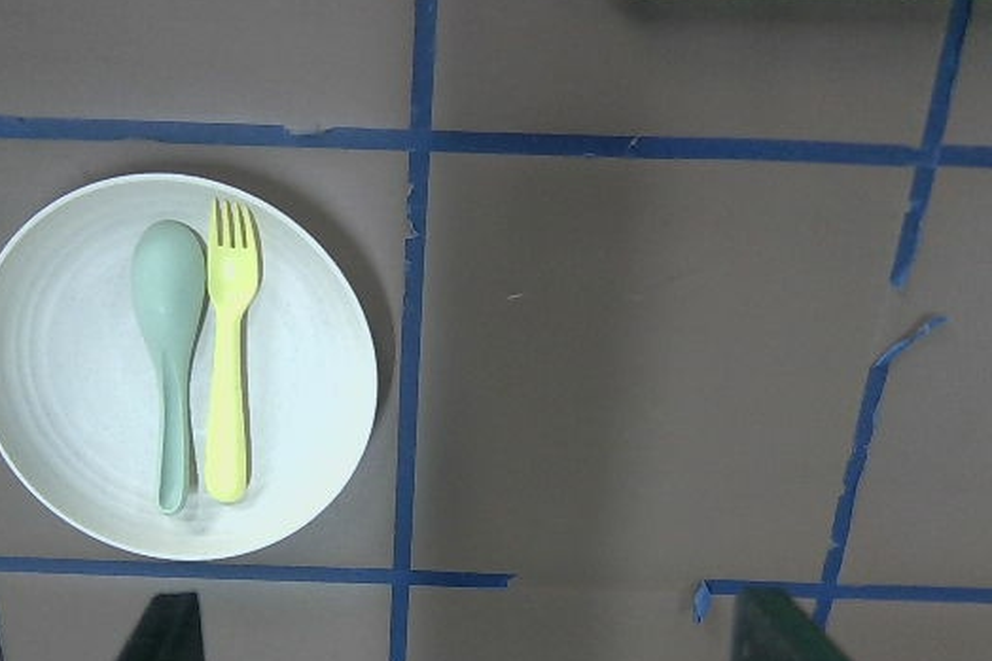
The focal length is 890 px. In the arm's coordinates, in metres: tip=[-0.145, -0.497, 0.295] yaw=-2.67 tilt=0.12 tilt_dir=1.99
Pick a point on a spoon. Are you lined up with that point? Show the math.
Spoon: at (169, 260)
Going straight down, the gripper lands at: (440, 283)
Error right in the image ~ -0.127 m
Error up in the image ~ 0.017 m
Image right, in the arm's axes = (cos(yaw), sin(yaw)) = (cos(-2.67), sin(-2.67)) = (-0.891, -0.454)
Image up, in the arm's axes = (-sin(yaw), cos(yaw)) = (0.454, -0.891)
Move = error right * image right + error up * image up = -0.127 * (-0.891, -0.454) + 0.017 * (0.454, -0.891) = (0.121, 0.043) m
New position = tip + move = (-0.145, -0.497) + (0.121, 0.043) = (-0.024, -0.454) m
Length of the move = sqrt(0.121**2 + 0.043**2) = 0.128 m
Lined up (within 0.02 m)? 0.128 >= 0.02, so no
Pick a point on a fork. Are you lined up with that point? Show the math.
Fork: at (231, 269)
Going straight down, the gripper lands at: (440, 283)
Error right in the image ~ -0.099 m
Error up in the image ~ 0.011 m
Image right, in the arm's axes = (cos(yaw), sin(yaw)) = (cos(-2.67), sin(-2.67)) = (-0.891, -0.454)
Image up, in the arm's axes = (-sin(yaw), cos(yaw)) = (0.454, -0.891)
Move = error right * image right + error up * image up = -0.099 * (-0.891, -0.454) + 0.011 * (0.454, -0.891) = (0.093, 0.035) m
New position = tip + move = (-0.145, -0.497) + (0.093, 0.035) = (-0.052, -0.462) m
Length of the move = sqrt(0.093**2 + 0.035**2) = 0.099 m
Lined up (within 0.02 m)? 0.099 >= 0.02, so no
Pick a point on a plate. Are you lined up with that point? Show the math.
Plate: at (65, 374)
Going straight down, the gripper lands at: (440, 283)
Error right in the image ~ -0.191 m
Error up in the image ~ -0.042 m
Image right, in the arm's axes = (cos(yaw), sin(yaw)) = (cos(-2.67), sin(-2.67)) = (-0.891, -0.454)
Image up, in the arm's axes = (-sin(yaw), cos(yaw)) = (0.454, -0.891)
Move = error right * image right + error up * image up = -0.191 * (-0.891, -0.454) + (-0.042) * (0.454, -0.891) = (0.151, 0.124) m
New position = tip + move = (-0.145, -0.497) + (0.151, 0.124) = (0.006, -0.373) m
Length of the move = sqrt(0.151**2 + 0.124**2) = 0.195 m
Lined up (within 0.02 m)? 0.195 >= 0.02, so no
